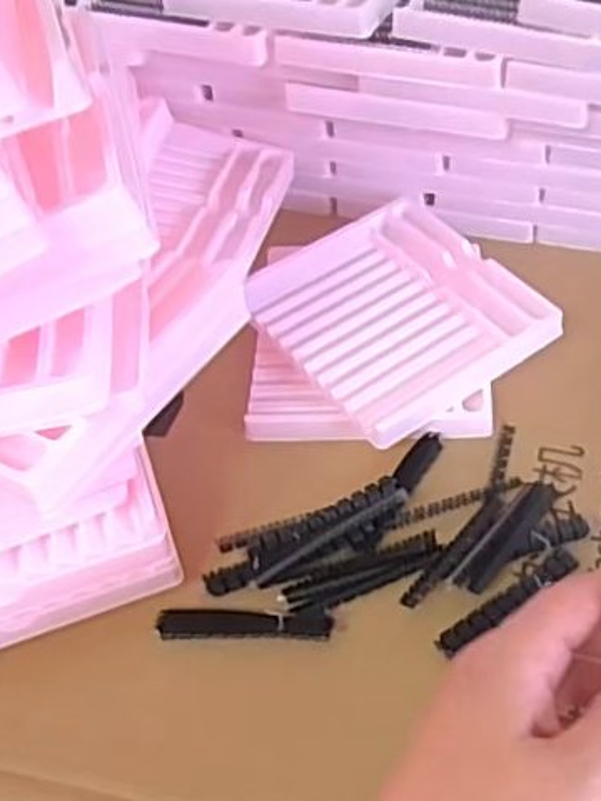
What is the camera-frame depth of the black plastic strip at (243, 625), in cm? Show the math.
Edges: (154, 624), (334, 623)
True size across the line of sight ≈ 8.1 cm
Size in pixels = √((334 - 154)² + (624 - 623)²) = 180 px
Focal length ≈ 930 px
Distance = focal length · true size / size in pixels = 930 · 8.1 / 180 = 41.9 cm
